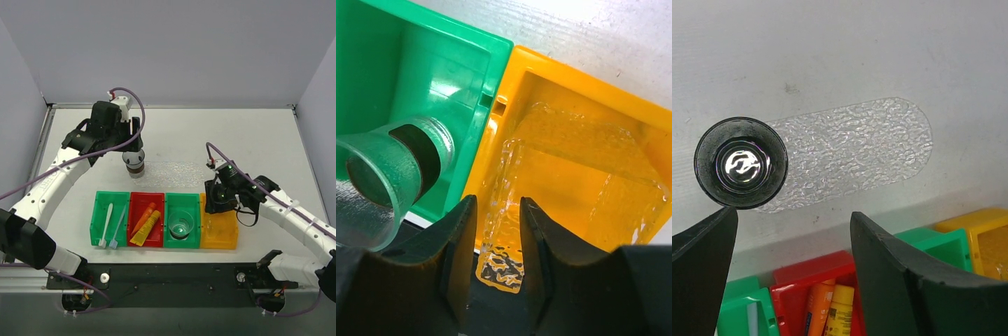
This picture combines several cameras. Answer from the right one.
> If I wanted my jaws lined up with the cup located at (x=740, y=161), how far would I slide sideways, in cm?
Maybe 6.9 centimeters left.
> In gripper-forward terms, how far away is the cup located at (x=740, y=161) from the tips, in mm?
Roughly 153 millimeters.
